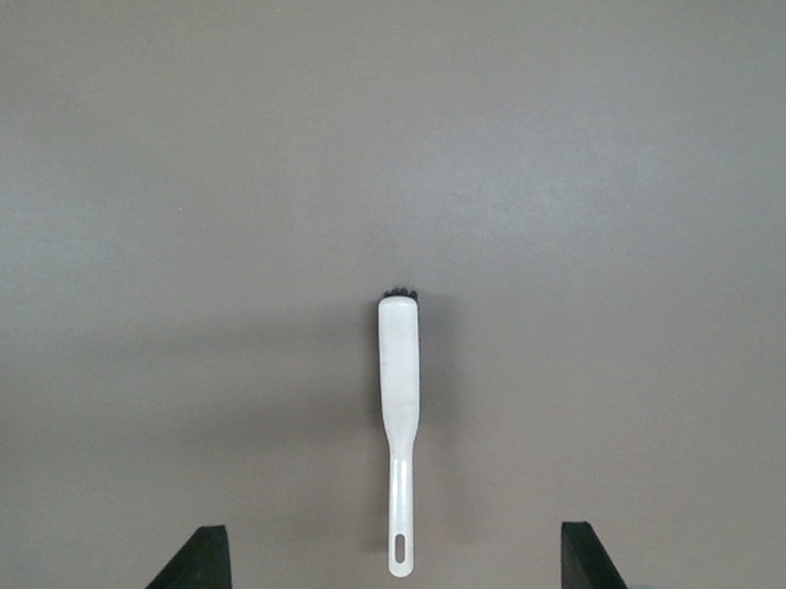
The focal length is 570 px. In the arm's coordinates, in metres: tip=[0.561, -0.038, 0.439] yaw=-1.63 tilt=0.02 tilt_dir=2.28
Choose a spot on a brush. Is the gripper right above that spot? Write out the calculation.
Brush: at (398, 415)
Going straight down, the gripper lands at: (424, 331)
Offset right in the image ≈ -0.027 m
Offset up in the image ≈ -0.082 m
Image right, in the arm's axes = (cos(yaw), sin(yaw)) = (cos(-1.63), sin(-1.63)) = (-0.059, -0.998)
Image up, in the arm's axes = (-sin(yaw), cos(yaw)) = (0.998, -0.059)
Move = offset right · image right + offset up · image up = -0.027 · (-0.059, -0.998) + (-0.082) · (0.998, -0.059) = (-0.080, 0.032) m
Goal = tip + move = (0.561, -0.038) + (-0.080, 0.032) = (0.481, -0.006) m
Distance to move = √((-0.080)² + 0.032²) = 0.086 m
Lined up (within 0.02 m)? 0.086 ≥ 0.02, so no
